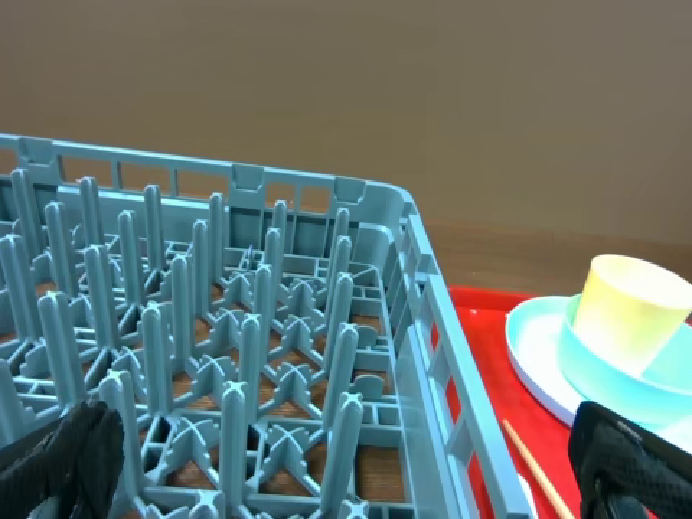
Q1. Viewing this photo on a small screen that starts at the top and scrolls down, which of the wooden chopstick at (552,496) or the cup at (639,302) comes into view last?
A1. The wooden chopstick

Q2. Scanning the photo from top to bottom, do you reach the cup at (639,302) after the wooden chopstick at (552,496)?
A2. No

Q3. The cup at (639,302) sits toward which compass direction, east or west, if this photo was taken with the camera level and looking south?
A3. West

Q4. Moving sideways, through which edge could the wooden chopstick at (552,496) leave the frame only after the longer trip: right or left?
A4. Left

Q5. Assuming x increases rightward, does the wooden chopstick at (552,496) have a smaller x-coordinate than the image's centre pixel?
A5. No

